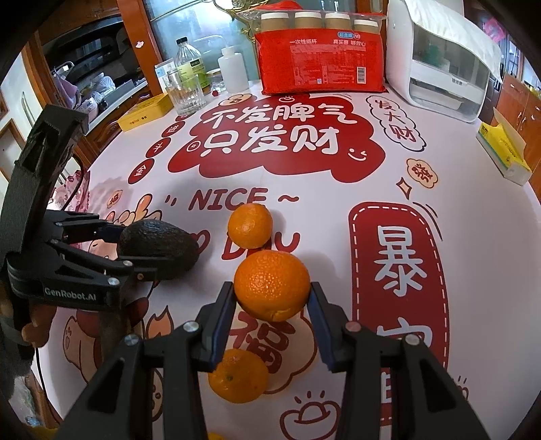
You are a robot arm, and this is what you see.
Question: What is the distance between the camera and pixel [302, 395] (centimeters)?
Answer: 11.5 centimeters.

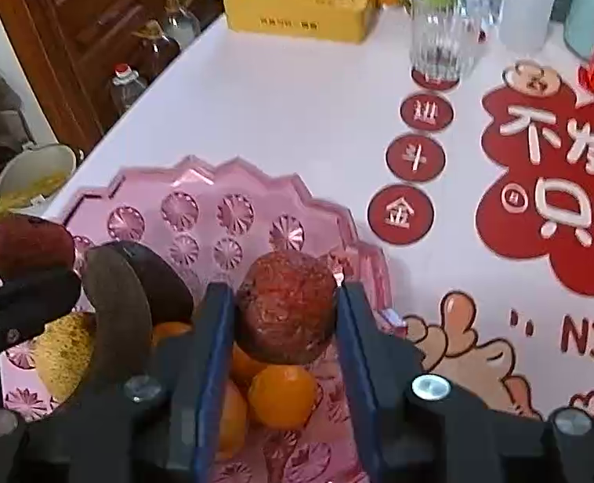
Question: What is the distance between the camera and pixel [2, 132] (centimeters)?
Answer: 122.6 centimeters.

